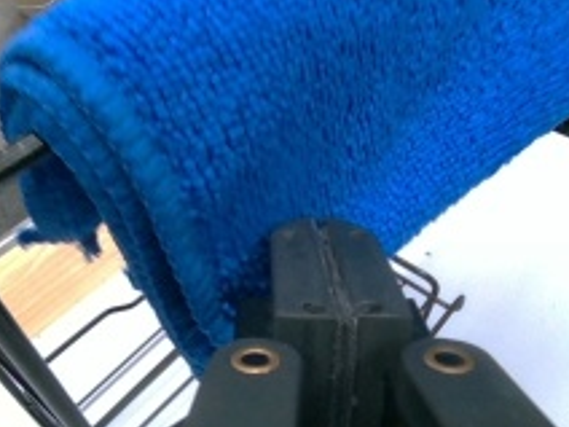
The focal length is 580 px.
Input: Determine whether the spot at <205, 41> is positioned farther from the camera than the spot at <430, 312>. (yes/no)
Output: No
Input: Please tell me the depth of the blue towel seen at <334, 87> as seen from the camera.
Output: Approximately 121 mm
Input: Tell me the distance between the spot at <446, 36> and the spot at <522, 353>.
Output: Approximately 273 mm
Input: What is the direct line distance between the blue towel seen at <334, 87> and the spot at <436, 307>?
Output: Approximately 283 mm
Input: The spot at <446, 36> and the spot at <522, 353>: which one is nearer to the camera?
Output: The spot at <446, 36>
Input: What's the range from the camera to the spot at <436, 307>?
Output: Approximately 376 mm
Input: Please tell me whether the spot at <95, 382> or the spot at <326, 81> is farther from the camera.
Output: The spot at <95, 382>
